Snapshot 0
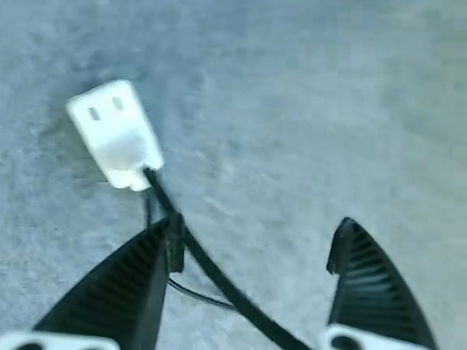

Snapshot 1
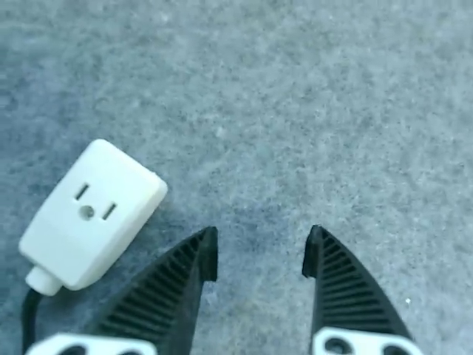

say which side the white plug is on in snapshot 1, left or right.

left

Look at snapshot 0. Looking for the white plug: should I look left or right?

left

